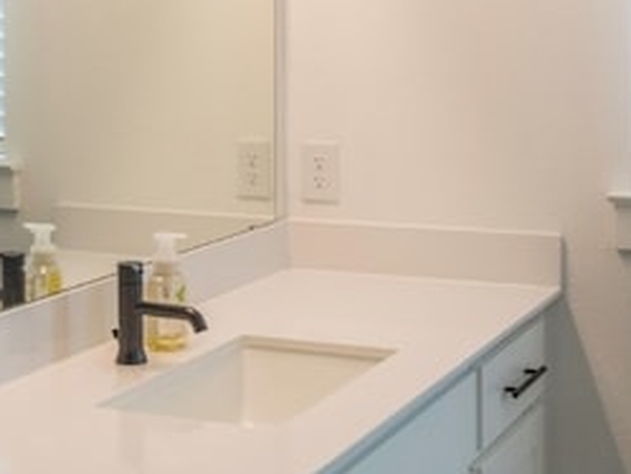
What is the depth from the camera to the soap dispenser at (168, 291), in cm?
223.6
